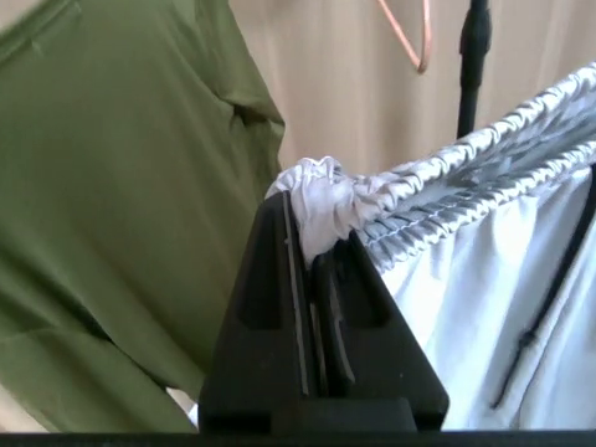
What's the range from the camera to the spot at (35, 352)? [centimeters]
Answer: 22.7
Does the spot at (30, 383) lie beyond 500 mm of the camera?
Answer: nope
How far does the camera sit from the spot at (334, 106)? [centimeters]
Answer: 71.0
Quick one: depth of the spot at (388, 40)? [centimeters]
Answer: 69.3
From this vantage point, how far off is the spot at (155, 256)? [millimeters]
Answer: 340
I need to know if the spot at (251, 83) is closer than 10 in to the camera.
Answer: nope
